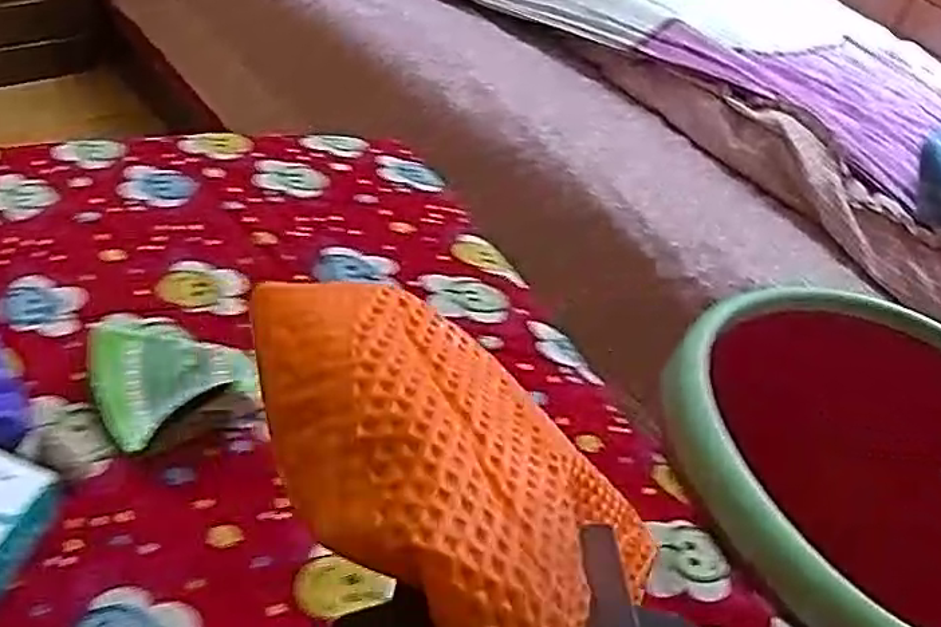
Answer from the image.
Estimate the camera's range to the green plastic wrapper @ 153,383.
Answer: 27.4 centimetres
